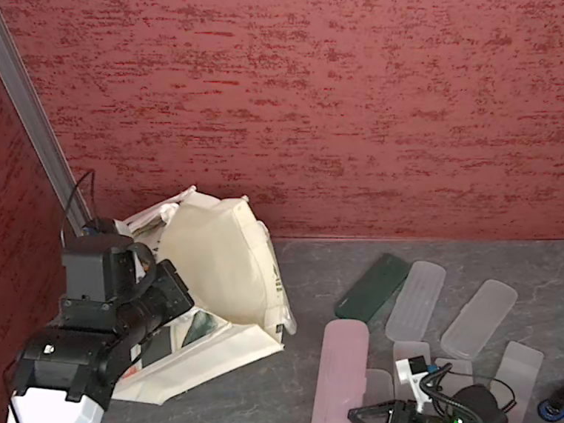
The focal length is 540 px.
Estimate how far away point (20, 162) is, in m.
0.991
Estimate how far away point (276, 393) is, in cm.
99.1
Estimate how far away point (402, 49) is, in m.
0.908
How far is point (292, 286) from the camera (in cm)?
114.1
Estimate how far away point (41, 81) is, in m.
0.969
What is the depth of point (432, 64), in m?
0.929
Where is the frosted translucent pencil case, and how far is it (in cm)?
(476, 325), 108.4 cm
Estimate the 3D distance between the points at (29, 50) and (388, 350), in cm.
83.3
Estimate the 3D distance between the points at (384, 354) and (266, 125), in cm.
49.5
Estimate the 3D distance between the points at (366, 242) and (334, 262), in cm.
10.4
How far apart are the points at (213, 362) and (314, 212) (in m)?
0.507
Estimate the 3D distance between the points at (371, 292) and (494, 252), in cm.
31.8
